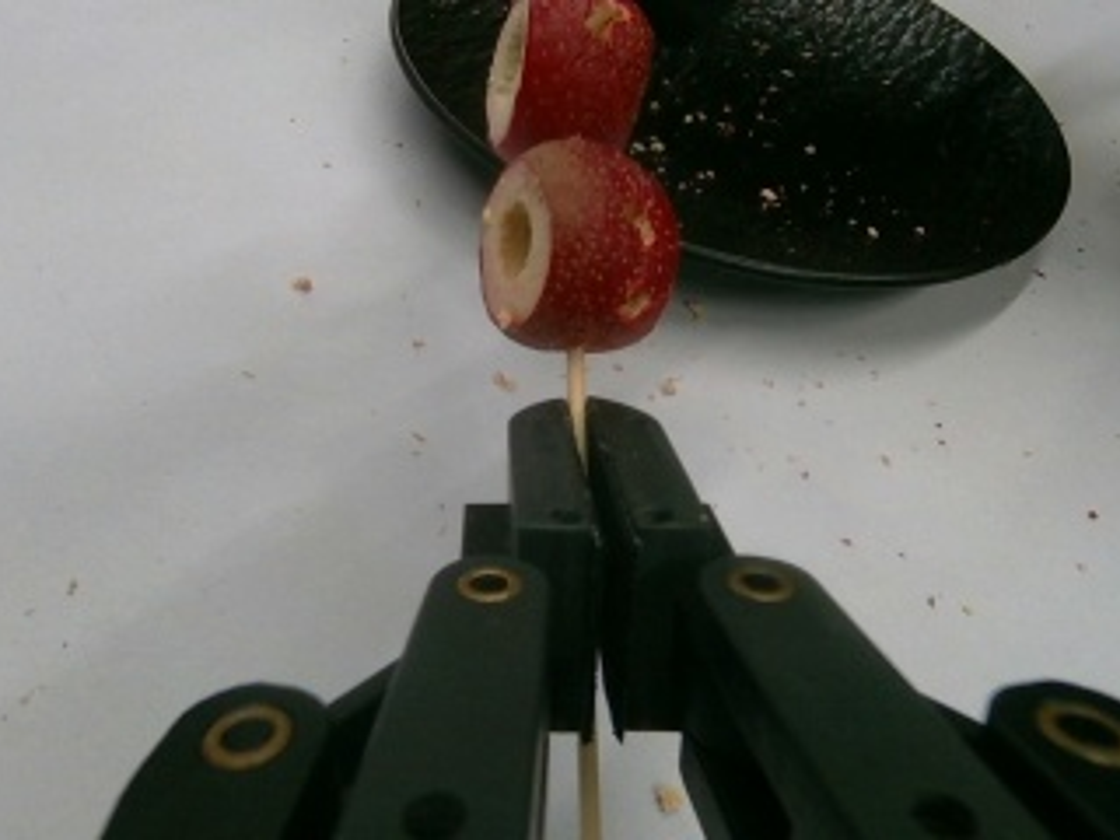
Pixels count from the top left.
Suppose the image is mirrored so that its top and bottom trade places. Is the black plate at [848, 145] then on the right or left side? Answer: right
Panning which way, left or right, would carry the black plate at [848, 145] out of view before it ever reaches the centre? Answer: left
